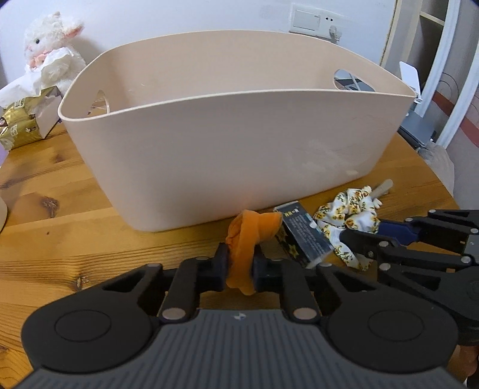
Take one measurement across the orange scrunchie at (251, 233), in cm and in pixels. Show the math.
Real span: about 4.8 cm
Opposite edges: (231, 288), (259, 213)
Span in pixels = sqrt((259 - 231)^2 + (288 - 213)^2) = 80 px
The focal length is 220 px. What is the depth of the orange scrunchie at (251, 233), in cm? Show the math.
Distance from the camera = focal length * real span / span in pixels = 220 * 4.8 / 80 = 13.2 cm
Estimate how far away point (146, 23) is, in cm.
36.1
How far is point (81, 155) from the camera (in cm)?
10.2
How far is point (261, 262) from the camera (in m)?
0.107
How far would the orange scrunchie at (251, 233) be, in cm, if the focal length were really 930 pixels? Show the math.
Distance from the camera = focal length * real span / span in pixels = 930 * 4.8 / 80 = 55.8 cm
